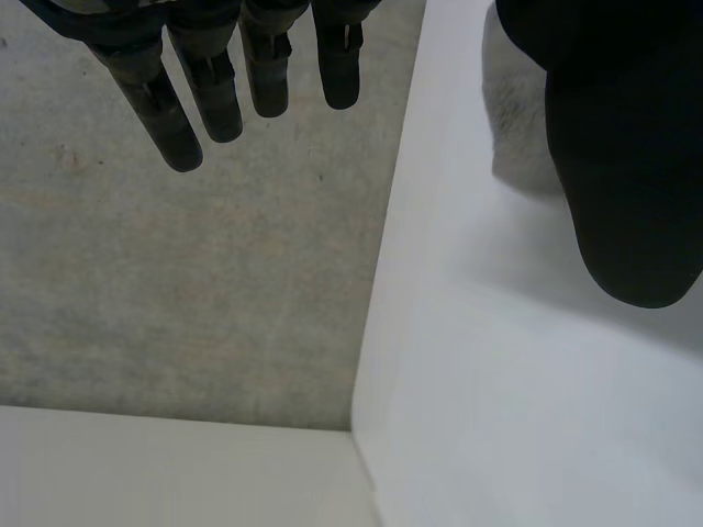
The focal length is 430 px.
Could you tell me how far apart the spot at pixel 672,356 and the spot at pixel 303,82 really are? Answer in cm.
Approximately 52.4 centimetres.
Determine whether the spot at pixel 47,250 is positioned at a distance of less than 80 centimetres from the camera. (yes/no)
Yes.
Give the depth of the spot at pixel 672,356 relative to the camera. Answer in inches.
Approximately 6.7 inches.
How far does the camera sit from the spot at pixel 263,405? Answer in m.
Approximately 0.616 metres.
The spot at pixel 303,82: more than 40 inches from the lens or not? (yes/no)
No.
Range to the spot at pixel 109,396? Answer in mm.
Approximately 569 millimetres.
